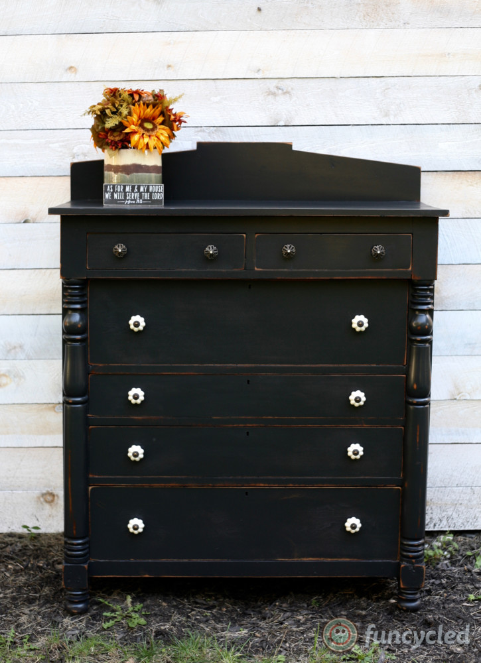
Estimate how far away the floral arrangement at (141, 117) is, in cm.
228.5
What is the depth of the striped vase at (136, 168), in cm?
229.3
